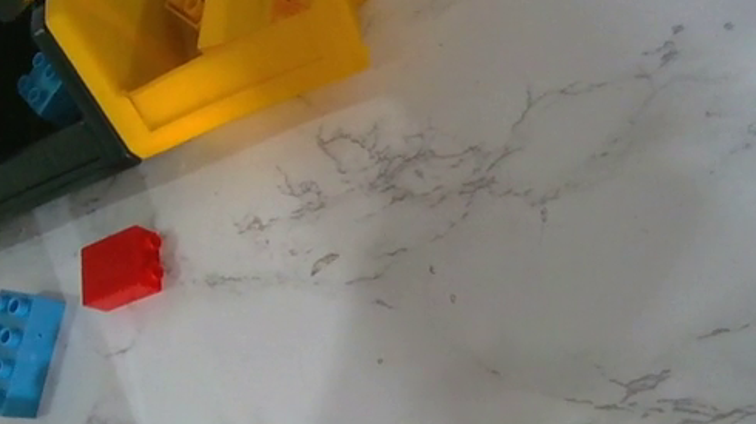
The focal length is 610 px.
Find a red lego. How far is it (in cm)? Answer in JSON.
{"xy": [121, 265], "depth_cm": 29.2}
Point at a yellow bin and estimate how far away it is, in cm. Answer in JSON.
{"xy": [205, 34], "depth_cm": 26.5}
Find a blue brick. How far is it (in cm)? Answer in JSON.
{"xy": [11, 366], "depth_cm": 30.6}
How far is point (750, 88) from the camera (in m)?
0.20
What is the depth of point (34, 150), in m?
0.29
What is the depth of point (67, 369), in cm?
31.6
